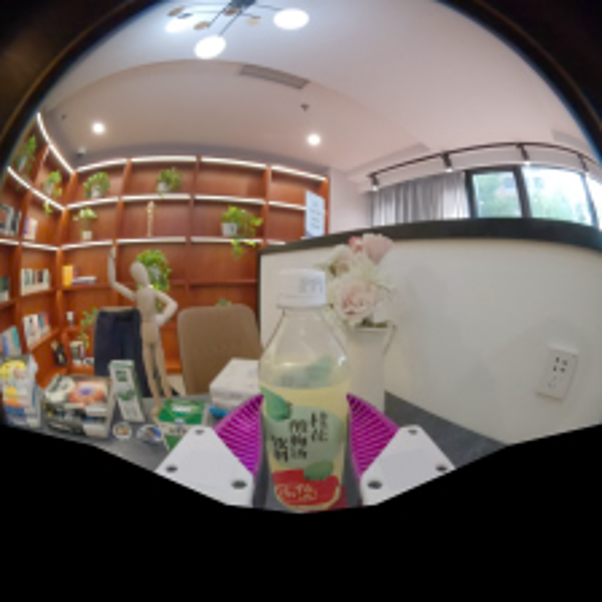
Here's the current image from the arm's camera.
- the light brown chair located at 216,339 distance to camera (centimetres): 102
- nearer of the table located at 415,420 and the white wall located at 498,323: white wall
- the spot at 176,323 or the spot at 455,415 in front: spot at 455,415
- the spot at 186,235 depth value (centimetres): 210
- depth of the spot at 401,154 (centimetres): 201
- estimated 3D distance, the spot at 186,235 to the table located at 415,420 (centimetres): 238
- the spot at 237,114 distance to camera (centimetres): 149
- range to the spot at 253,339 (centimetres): 112
